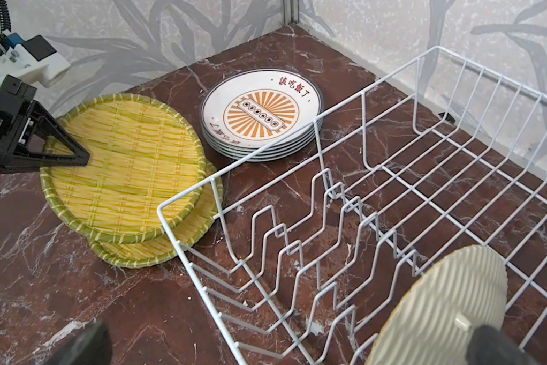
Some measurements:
What's the straight-line gap from fingertip to the yellow woven plate at [142, 143]? I need it in millimetres. No need to be exact.
413
